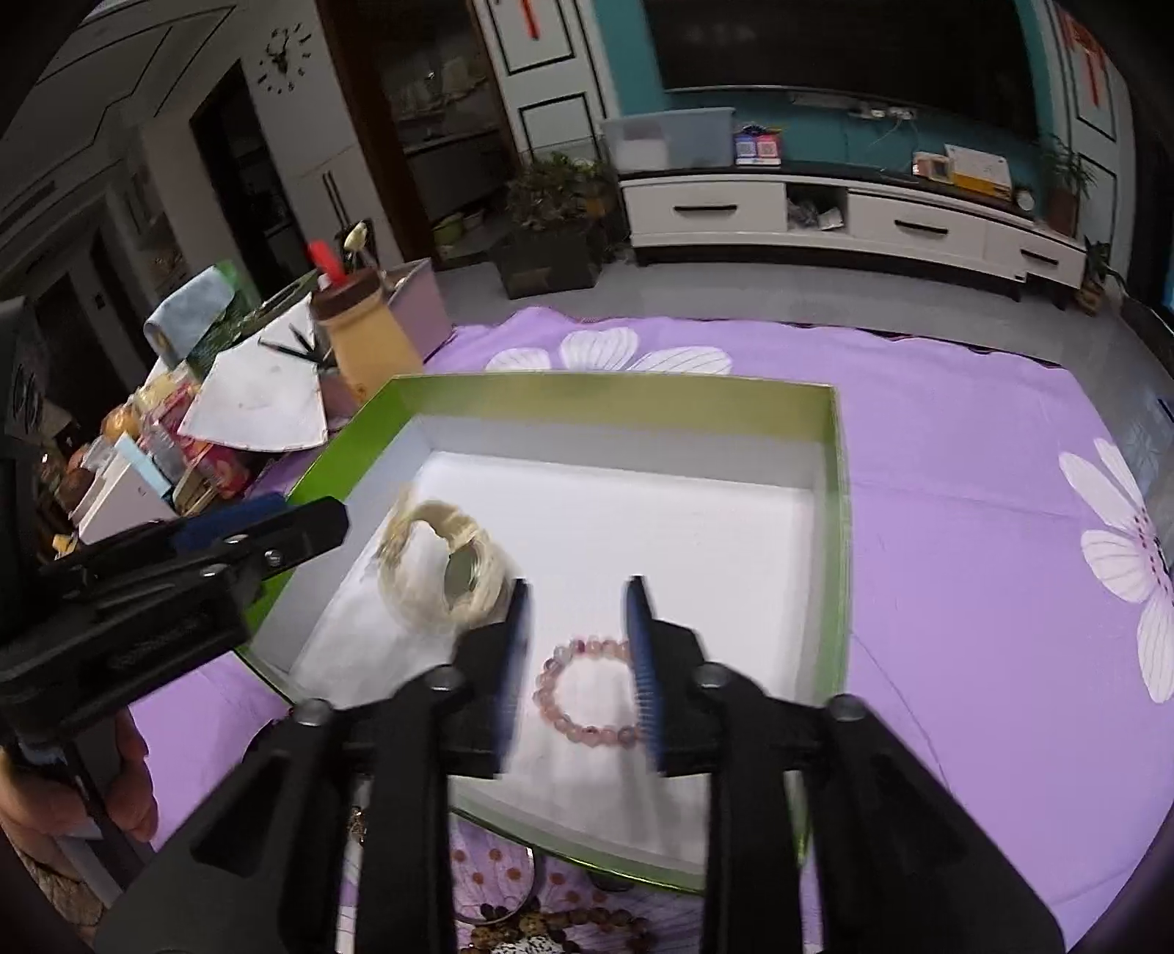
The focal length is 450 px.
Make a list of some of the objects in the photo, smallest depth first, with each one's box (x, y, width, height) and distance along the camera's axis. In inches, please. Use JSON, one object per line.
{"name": "pink bead bracelet", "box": [533, 638, 106, 111], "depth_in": 6.6}
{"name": "green and white box", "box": [242, 373, 608, 517], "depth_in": 9.6}
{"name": "orange jar", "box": [310, 268, 113, 137], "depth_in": 12.8}
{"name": "white paper sheet", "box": [180, 296, 147, 157], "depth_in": 14.4}
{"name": "clear plastic storage bin", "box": [603, 107, 131, 65], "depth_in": 48.2}
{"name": "green potted plant", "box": [491, 153, 114, 146], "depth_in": 59.7}
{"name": "green potted plant", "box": [572, 159, 39, 62], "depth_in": 61.6}

